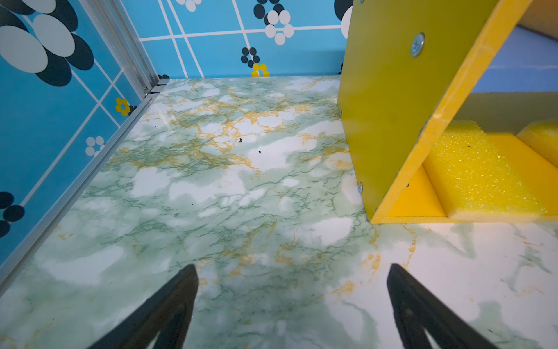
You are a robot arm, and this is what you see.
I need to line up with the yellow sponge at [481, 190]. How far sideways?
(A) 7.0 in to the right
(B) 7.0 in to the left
(A)
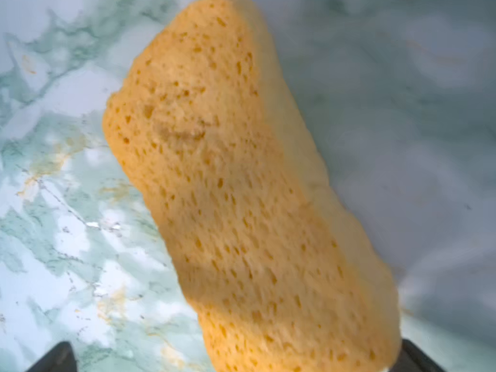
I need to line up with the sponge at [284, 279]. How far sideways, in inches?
0.7 in to the right
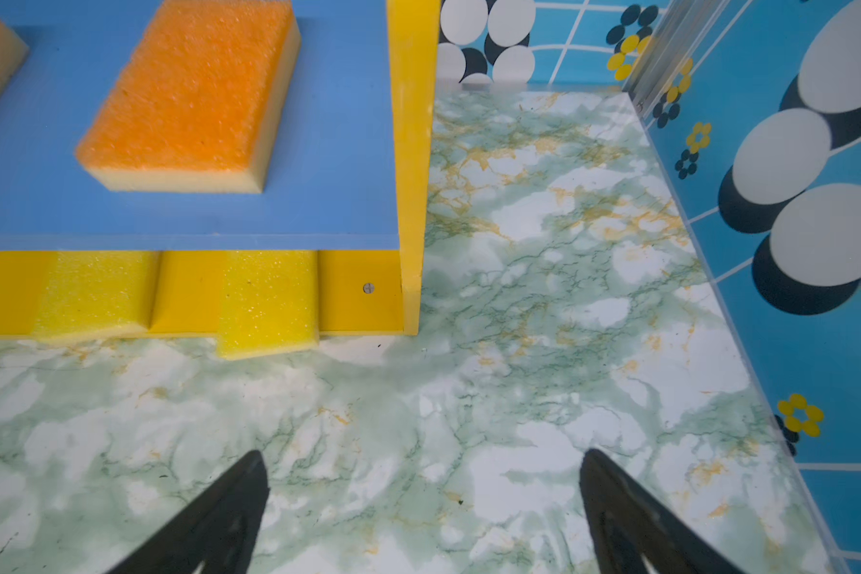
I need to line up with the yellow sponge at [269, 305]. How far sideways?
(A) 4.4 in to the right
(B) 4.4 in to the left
(B)
